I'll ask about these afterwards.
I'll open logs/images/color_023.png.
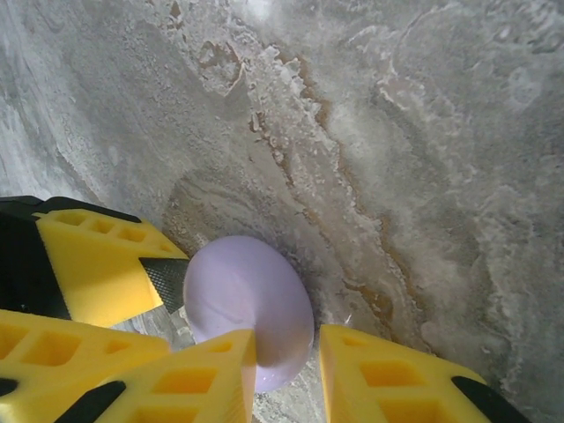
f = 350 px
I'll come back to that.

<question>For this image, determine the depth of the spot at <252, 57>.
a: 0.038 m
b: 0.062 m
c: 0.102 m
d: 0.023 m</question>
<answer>c: 0.102 m</answer>
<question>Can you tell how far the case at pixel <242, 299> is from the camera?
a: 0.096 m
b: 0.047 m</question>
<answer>a: 0.096 m</answer>
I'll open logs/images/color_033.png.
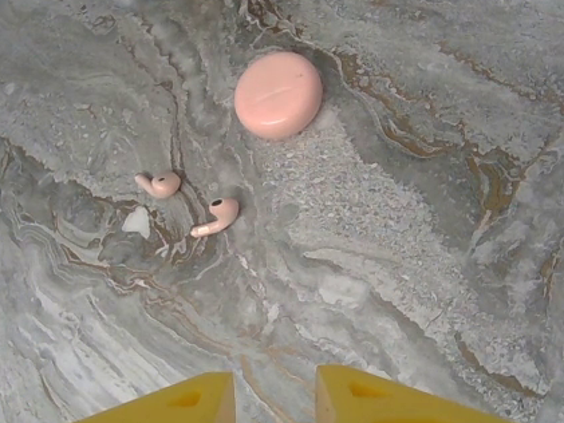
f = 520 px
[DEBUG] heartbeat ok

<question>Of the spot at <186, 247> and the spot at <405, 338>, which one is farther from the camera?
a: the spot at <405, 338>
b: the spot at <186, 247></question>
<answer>b: the spot at <186, 247></answer>
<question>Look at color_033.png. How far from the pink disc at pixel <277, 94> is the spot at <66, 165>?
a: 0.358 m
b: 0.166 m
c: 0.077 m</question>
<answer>b: 0.166 m</answer>
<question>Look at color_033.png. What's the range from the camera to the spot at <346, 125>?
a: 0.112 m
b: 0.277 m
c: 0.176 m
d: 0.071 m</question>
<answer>b: 0.277 m</answer>
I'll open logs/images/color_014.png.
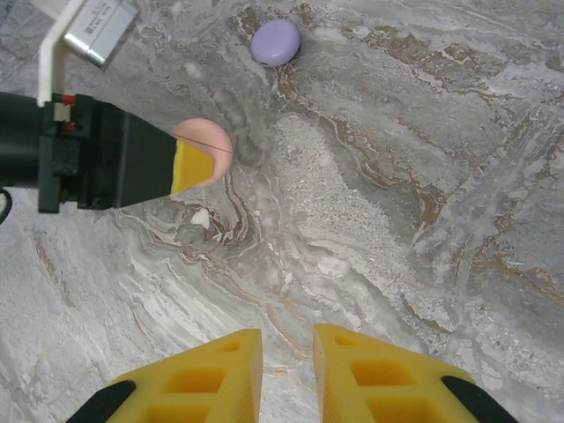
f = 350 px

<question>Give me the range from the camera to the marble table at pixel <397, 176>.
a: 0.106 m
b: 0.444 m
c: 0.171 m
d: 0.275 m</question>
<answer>d: 0.275 m</answer>
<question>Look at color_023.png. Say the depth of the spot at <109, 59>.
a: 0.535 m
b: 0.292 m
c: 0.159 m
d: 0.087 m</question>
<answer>c: 0.159 m</answer>
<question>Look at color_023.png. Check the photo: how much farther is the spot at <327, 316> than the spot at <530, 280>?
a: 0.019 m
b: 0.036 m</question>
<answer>b: 0.036 m</answer>
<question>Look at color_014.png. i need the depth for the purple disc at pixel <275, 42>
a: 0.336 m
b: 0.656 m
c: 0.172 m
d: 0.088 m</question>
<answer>a: 0.336 m</answer>
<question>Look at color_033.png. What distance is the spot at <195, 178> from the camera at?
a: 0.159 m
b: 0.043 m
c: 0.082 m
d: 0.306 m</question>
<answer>d: 0.306 m</answer>
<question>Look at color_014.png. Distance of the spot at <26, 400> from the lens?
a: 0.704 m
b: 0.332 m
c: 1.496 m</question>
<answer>b: 0.332 m</answer>
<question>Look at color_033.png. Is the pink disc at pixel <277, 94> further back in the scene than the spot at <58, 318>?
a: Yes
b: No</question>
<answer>b: No</answer>
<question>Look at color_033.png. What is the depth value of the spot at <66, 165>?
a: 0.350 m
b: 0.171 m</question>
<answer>a: 0.350 m</answer>
